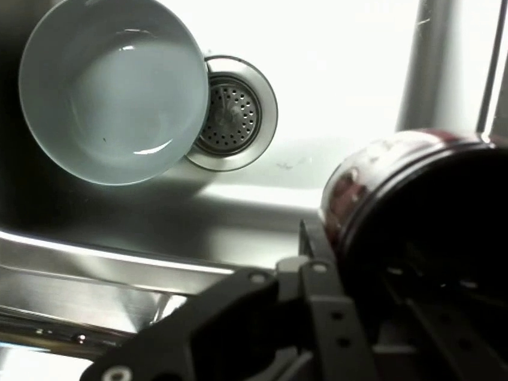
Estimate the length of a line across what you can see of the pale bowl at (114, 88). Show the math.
Real size ~ 17.9 cm
Edges: (18, 89), (209, 89)
Apparent size = 209 - 18 = 191 px
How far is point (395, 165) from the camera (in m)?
0.145
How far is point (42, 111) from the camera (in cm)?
43.2
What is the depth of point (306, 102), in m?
0.448
